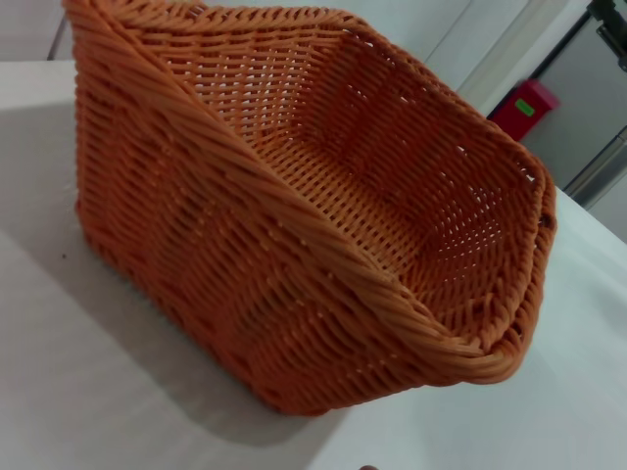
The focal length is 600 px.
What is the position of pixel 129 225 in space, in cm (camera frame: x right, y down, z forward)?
(-6.7, -0.4, 22.7)

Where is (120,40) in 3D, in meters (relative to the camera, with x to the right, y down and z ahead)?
(-0.058, -0.062, 0.189)

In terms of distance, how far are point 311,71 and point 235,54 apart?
0.098 m

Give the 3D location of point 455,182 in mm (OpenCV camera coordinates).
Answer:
(103, -38, 416)

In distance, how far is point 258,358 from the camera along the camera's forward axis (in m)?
0.221

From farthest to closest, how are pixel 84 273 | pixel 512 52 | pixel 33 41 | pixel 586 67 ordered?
pixel 586 67
pixel 512 52
pixel 33 41
pixel 84 273

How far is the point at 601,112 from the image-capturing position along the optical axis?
2688 mm

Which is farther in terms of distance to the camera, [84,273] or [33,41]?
[33,41]

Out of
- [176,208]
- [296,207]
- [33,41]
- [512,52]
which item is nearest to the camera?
[296,207]

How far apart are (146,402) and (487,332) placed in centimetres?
12.2

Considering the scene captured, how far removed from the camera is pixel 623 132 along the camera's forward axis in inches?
105.32

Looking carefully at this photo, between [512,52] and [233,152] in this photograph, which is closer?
[233,152]

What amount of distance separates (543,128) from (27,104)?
2829 millimetres

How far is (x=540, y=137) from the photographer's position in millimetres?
2825

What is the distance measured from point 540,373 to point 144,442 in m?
0.286

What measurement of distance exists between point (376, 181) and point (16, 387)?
28.8 cm

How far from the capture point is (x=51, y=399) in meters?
0.198

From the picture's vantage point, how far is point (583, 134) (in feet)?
9.008

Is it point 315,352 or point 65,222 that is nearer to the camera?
point 315,352

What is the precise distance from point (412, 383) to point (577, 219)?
0.635 m

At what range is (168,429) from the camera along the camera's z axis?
213 millimetres

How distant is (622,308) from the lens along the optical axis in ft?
1.932

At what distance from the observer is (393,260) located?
14.68 inches
